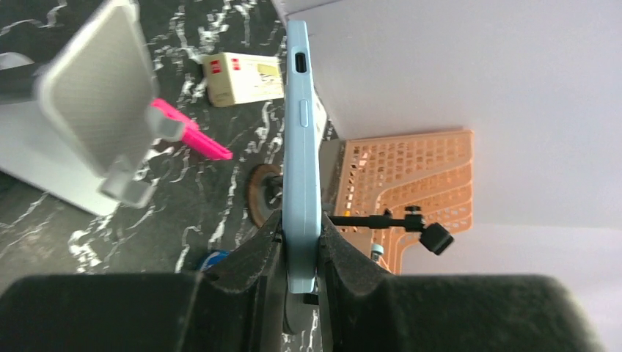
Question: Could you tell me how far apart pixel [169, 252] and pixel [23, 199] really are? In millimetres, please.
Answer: 127 mm

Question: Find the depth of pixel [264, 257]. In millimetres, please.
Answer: 89 mm

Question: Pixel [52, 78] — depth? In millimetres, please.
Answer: 115 mm

